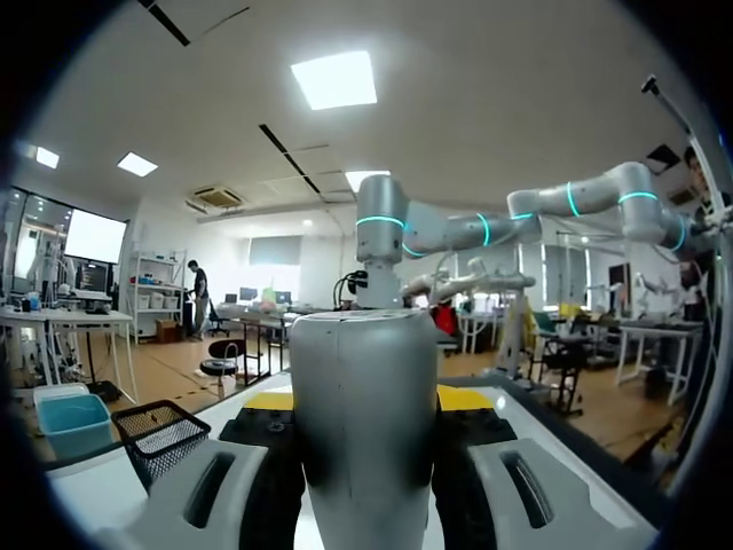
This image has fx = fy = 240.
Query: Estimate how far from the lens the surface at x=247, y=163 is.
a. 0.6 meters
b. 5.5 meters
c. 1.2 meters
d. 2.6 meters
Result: d
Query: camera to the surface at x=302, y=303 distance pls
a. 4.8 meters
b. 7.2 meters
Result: a
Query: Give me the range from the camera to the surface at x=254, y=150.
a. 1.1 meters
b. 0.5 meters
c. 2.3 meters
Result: c
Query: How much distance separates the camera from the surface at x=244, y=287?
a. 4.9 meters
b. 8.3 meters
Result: a
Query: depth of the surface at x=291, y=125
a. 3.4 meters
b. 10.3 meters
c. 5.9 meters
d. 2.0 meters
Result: d
